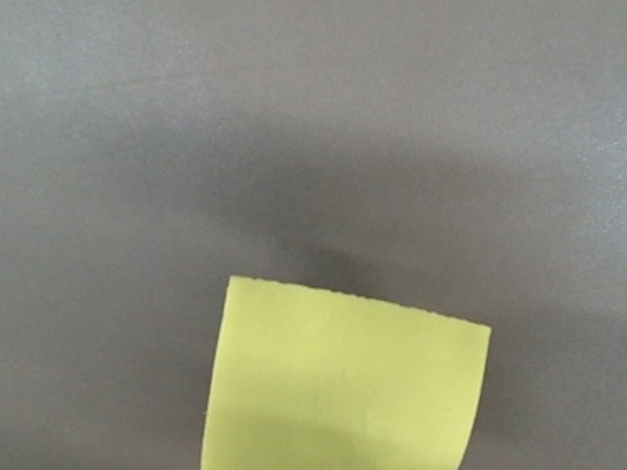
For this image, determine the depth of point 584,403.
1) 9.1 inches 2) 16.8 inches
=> 1
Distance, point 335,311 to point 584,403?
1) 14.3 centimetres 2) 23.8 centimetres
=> 1
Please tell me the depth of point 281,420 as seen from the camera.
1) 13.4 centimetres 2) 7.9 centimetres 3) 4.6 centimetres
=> 1
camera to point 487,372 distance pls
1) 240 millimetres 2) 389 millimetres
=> 1
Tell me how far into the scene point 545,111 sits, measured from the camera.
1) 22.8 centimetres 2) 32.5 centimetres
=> 1
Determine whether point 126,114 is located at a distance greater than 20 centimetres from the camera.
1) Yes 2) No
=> 1
